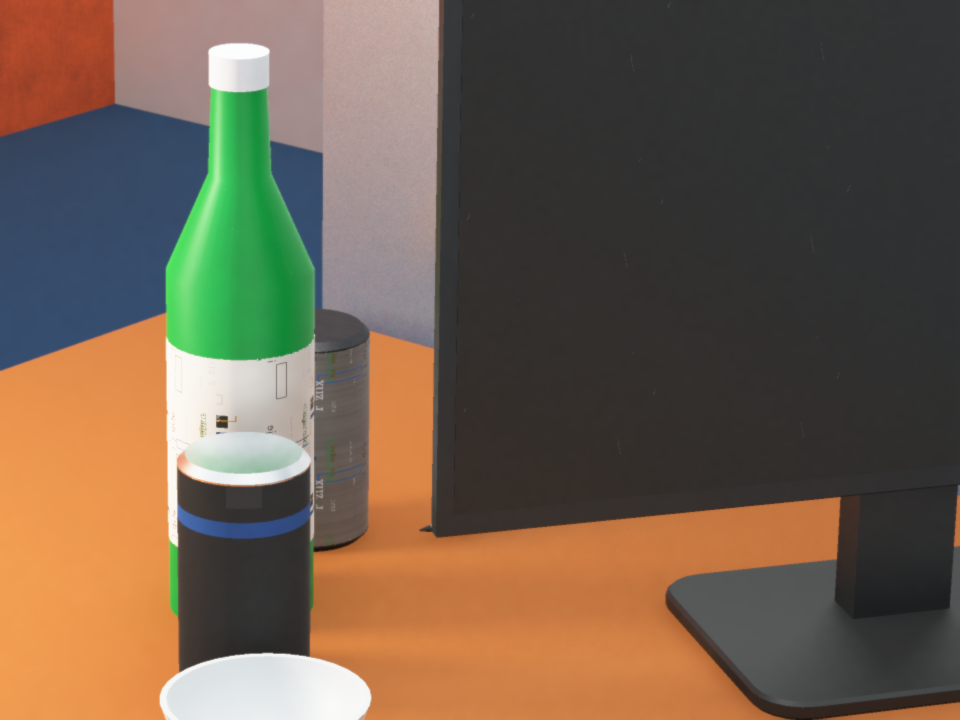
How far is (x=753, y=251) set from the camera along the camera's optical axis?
170.9 cm

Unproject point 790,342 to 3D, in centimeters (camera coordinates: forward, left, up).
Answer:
(173.2, -15.5, 0.9)

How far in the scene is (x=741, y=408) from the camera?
1.736 m

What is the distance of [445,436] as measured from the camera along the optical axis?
66.63 inches

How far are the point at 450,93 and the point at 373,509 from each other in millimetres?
396

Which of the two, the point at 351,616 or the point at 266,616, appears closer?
the point at 266,616

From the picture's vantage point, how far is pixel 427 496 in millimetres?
1987

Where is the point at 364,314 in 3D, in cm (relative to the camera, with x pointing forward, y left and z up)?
(241.3, 8.0, 3.2)

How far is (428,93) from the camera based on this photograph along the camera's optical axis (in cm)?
232.5

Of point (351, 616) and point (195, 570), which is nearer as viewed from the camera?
point (195, 570)

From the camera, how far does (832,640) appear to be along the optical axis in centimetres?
178.2

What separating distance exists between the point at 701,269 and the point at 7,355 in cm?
275.4

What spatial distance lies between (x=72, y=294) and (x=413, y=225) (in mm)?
2290

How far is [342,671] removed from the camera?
1.679 m

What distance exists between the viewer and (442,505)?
1704 mm

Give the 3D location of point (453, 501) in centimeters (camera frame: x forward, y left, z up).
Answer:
(170.5, 1.3, -7.0)

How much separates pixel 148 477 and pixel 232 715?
0.347 m

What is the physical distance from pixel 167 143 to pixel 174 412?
139.48 inches

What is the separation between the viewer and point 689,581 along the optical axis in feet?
6.074

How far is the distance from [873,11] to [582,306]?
0.661 feet
